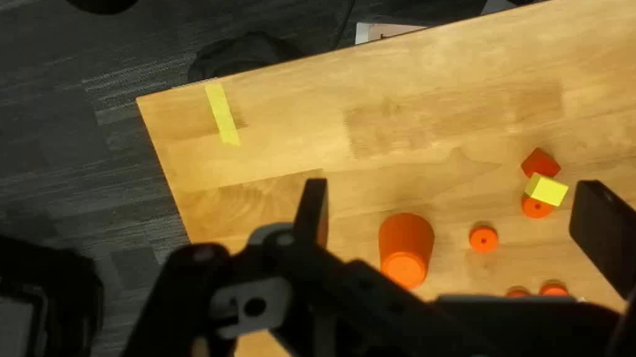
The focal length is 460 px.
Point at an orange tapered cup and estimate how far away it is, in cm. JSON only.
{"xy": [404, 230], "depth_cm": 59.2}
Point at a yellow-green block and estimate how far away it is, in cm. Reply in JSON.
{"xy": [546, 190], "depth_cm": 52.4}
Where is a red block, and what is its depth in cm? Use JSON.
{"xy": [540, 164], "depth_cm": 55.6}
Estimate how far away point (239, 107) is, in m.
0.612
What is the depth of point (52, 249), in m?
1.755
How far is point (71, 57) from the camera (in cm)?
148.9
